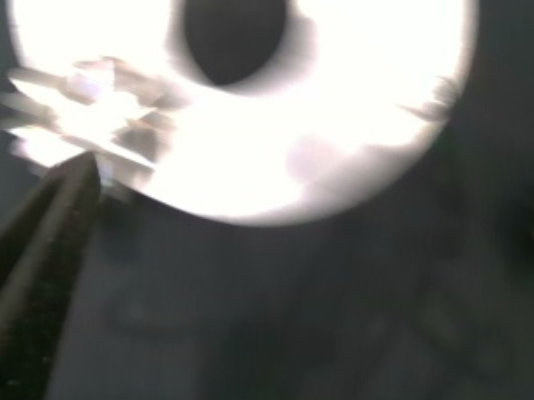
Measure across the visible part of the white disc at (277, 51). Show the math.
Real size ≈ 15.0 cm
Edges: (16, 51), (469, 51)
Size in pixels = 469 − 16 = 453 px
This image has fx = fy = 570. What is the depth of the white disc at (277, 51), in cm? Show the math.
Distance from the camera = focal length × real size / size in pixels = 570 × 15.0 / 453 = 18.9 cm
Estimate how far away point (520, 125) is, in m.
0.196
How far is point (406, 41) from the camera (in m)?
0.183
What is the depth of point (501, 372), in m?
0.219
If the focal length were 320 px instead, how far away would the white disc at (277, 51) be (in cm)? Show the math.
Distance from the camera = focal length × real size / size in pixels = 320 × 15.0 / 453 = 10.6 cm
